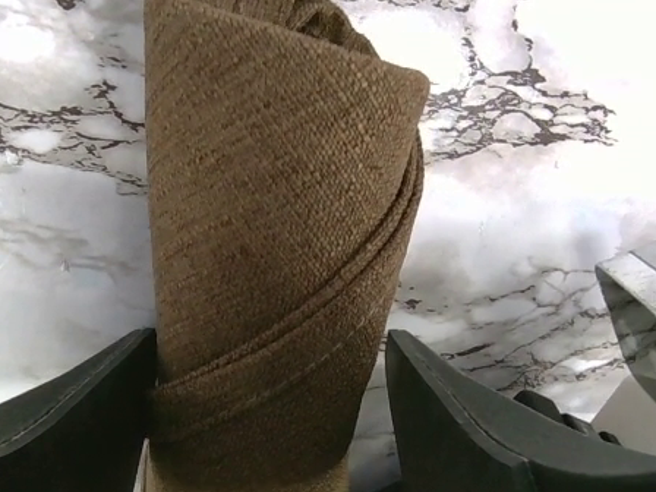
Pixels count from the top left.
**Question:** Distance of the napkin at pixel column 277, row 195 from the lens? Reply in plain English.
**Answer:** Looks like 0.109 m.

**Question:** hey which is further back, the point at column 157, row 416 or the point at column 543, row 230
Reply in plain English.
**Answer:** It would be the point at column 543, row 230.

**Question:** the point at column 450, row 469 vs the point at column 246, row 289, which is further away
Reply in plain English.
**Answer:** The point at column 246, row 289 is deeper.

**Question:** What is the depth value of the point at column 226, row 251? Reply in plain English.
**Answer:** Roughly 0.113 m.

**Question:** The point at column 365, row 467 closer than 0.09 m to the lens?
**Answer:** Nope

